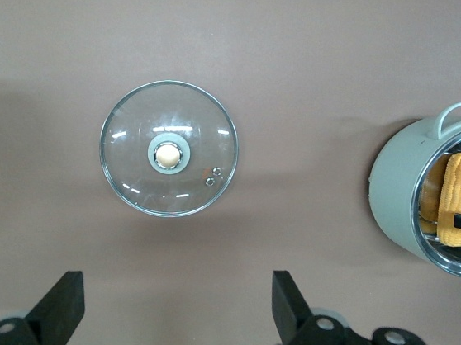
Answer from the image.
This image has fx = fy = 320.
[INFO] the lid at 169,149 left or right of hand: left
[INFO] the lid at 169,149 vertical offset from gripper line, gripper frame: 4.3 cm up
[INFO] depth of the lid at 169,149: 51.4 cm
